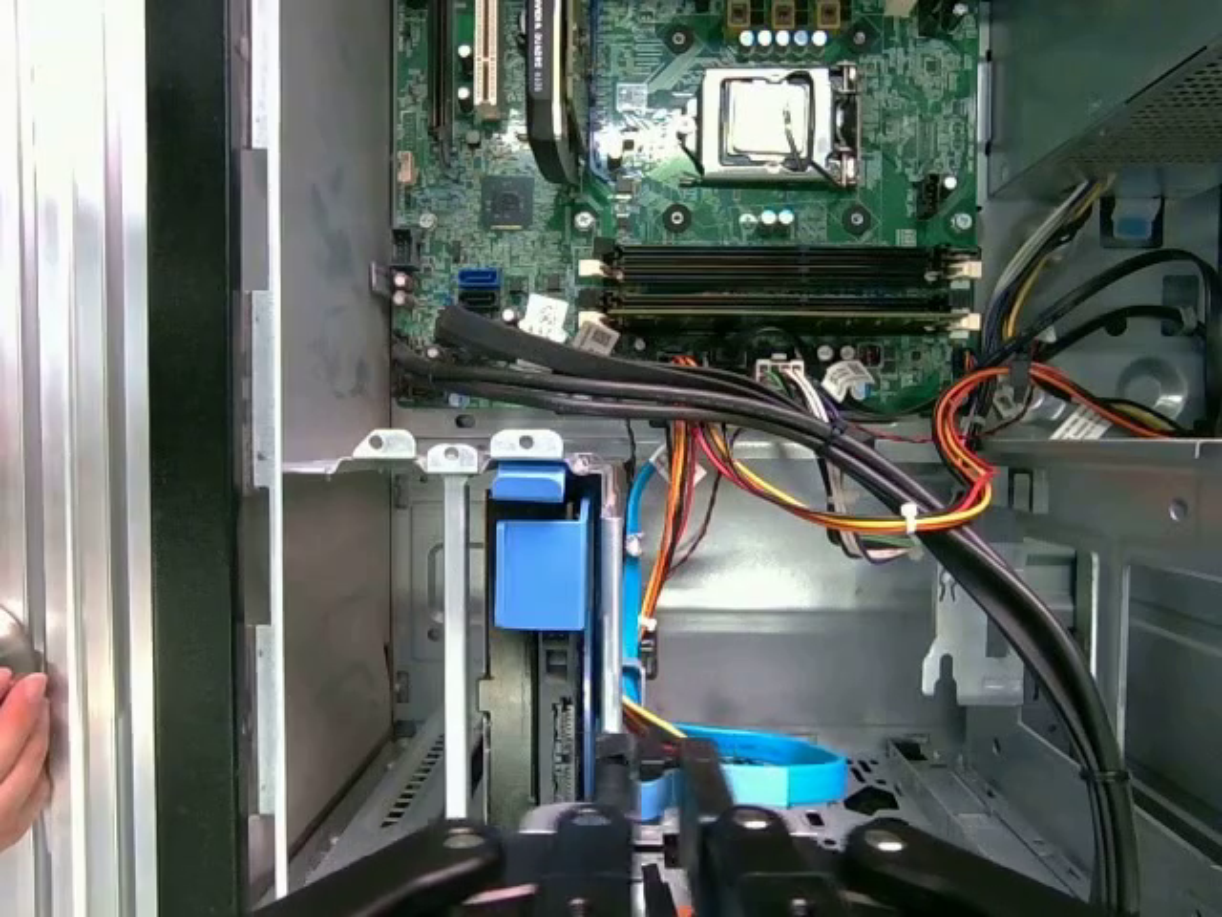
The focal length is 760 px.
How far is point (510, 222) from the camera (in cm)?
31.7
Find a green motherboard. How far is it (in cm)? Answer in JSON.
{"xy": [478, 205], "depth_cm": 31.8}
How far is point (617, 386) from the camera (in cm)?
24.7
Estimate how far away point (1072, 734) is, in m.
0.21
